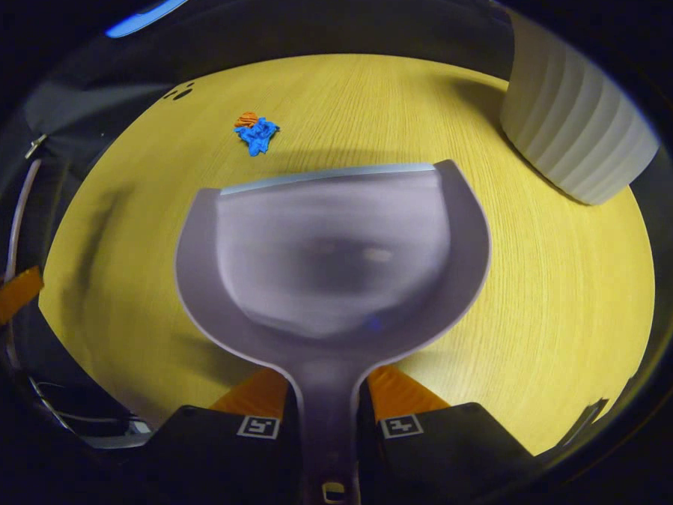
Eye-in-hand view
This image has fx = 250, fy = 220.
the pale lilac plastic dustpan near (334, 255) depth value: 15.9 cm
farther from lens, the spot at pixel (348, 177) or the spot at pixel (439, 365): the spot at pixel (348, 177)
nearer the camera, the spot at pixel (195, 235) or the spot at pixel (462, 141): the spot at pixel (195, 235)
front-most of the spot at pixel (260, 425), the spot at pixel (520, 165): the spot at pixel (260, 425)
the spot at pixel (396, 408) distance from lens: 7.5 cm
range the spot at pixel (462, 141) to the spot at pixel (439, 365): 23.2 cm
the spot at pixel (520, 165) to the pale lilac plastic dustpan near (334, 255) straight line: 22.8 cm
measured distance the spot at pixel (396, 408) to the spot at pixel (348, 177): 16.8 cm
